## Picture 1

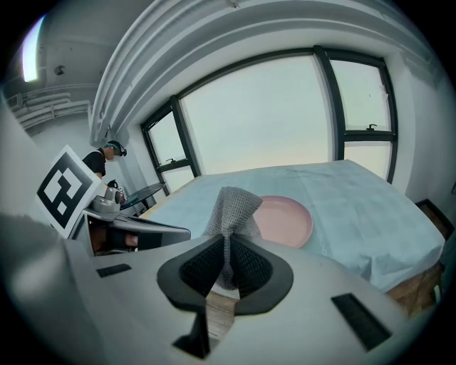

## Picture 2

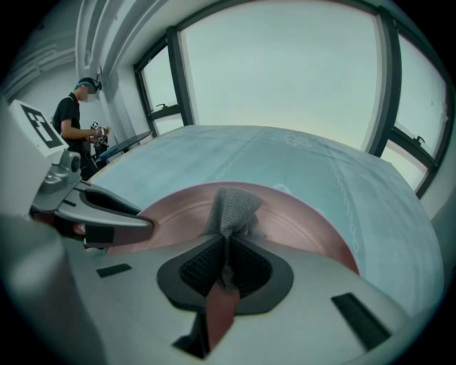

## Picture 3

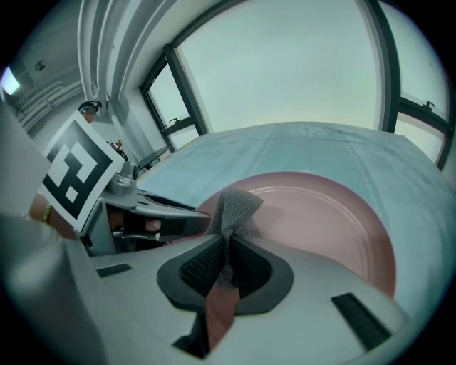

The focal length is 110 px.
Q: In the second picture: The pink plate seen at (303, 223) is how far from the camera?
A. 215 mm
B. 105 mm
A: B.
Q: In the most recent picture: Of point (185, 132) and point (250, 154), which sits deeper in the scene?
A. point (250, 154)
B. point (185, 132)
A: B.
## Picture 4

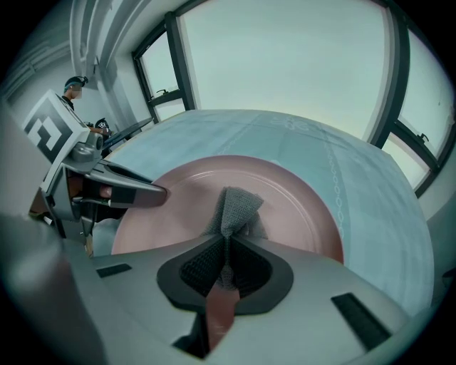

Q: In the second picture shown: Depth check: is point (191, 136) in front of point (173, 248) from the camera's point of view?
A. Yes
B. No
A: B.
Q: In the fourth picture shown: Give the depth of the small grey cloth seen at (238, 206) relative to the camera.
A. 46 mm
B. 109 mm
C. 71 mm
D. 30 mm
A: B.
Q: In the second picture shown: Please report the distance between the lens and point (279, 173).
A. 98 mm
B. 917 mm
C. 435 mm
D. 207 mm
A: D.
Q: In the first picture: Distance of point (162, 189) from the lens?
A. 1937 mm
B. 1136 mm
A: A.
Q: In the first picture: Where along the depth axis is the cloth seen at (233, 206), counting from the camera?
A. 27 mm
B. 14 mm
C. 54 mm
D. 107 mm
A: D.
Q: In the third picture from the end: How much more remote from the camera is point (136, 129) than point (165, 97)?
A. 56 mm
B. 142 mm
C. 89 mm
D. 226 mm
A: D.
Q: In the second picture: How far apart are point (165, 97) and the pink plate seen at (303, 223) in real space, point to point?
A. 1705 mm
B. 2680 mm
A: A.
